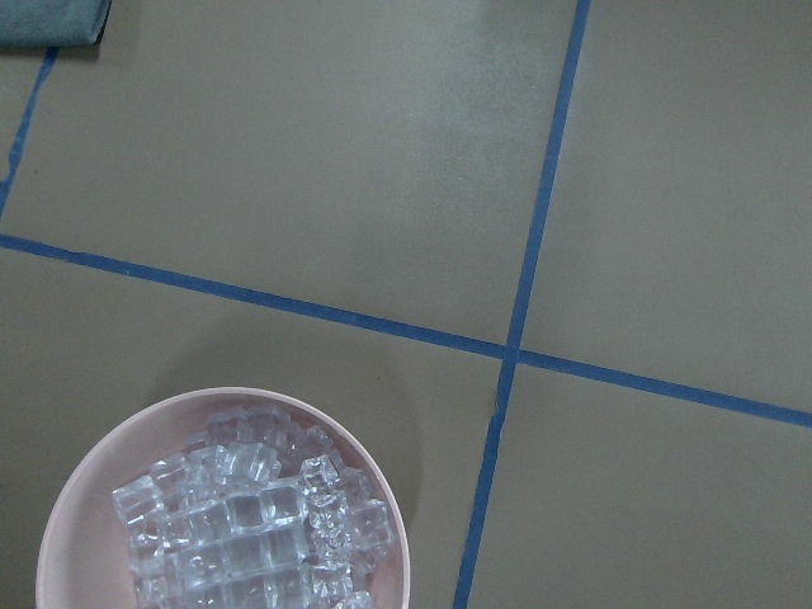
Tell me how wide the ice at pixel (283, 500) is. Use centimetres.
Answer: 2.4
